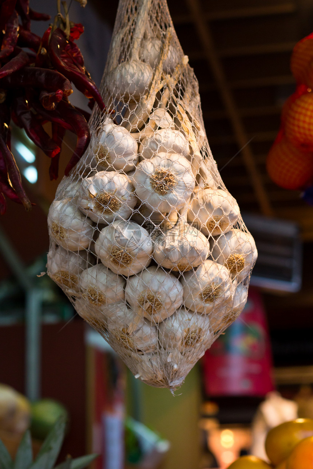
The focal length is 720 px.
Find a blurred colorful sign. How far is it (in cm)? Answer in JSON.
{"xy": [241, 355], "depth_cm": 235.2}
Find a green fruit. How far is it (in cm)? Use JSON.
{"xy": [45, 417], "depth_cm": 156.0}
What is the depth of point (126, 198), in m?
0.933
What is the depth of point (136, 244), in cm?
92.2
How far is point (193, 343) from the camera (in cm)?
93.9
